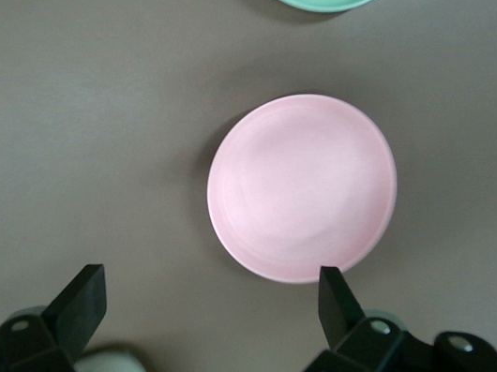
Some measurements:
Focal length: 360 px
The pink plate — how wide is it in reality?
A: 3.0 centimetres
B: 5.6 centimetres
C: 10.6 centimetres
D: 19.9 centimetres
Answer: D
